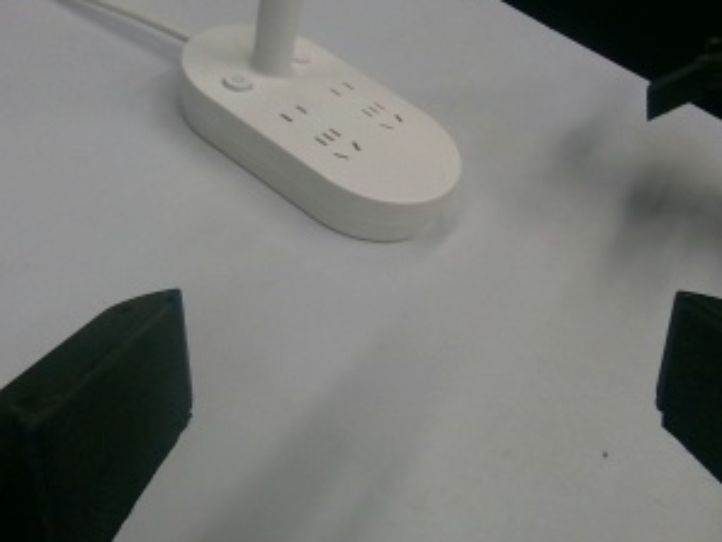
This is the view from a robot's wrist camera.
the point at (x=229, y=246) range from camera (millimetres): 259
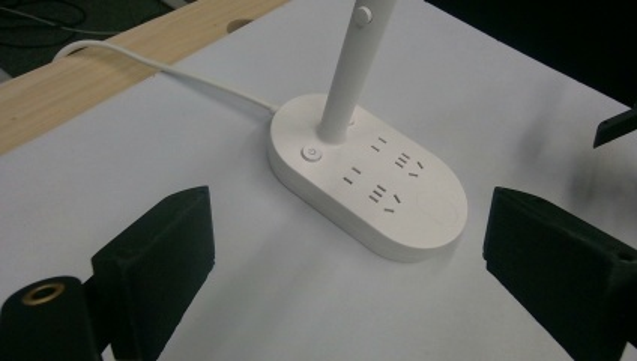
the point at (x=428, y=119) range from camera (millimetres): 354
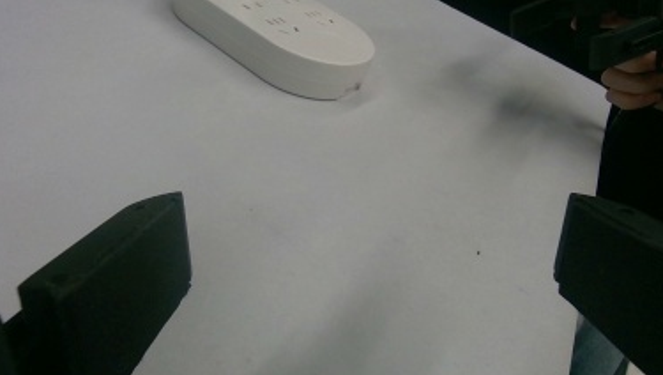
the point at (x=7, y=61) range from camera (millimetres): 212
